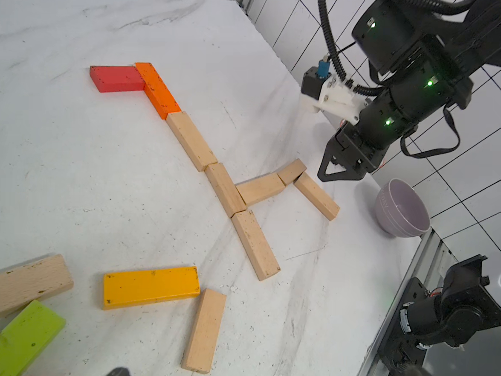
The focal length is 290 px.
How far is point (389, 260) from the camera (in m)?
0.543
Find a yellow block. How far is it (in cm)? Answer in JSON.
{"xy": [134, 287], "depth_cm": 27.3}
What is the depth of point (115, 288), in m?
0.264
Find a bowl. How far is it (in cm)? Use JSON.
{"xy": [407, 222], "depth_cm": 52.0}
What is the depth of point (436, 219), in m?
0.681
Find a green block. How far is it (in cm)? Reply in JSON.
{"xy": [9, 353], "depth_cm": 21.1}
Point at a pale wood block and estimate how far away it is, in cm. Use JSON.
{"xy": [200, 351], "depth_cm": 27.9}
